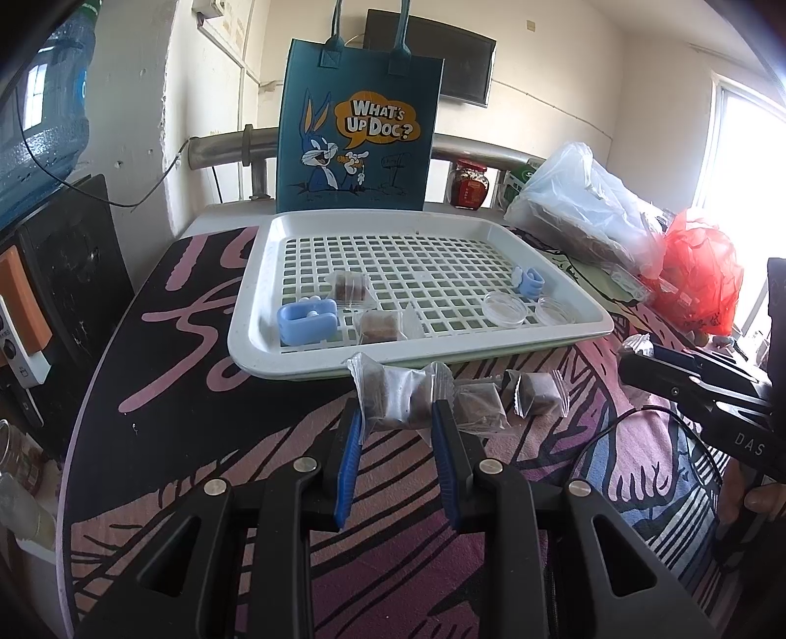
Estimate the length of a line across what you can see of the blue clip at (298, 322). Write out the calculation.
True span ≈ 3.8 cm
Opposite edges: (278, 326), (337, 317)
Span in pixels = √((337 - 278)² + (326 - 317)²) = 60 px
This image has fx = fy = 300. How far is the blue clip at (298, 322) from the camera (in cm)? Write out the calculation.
Distance from the camera = focal length · true span / span in pixels = 300 · 3.8 / 60 = 19.0 cm
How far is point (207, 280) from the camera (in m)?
0.256
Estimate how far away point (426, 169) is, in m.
0.460
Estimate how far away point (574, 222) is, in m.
0.431
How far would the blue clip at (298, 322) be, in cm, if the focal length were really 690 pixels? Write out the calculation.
Distance from the camera = focal length · true span / span in pixels = 690 · 3.8 / 60 = 43.7 cm
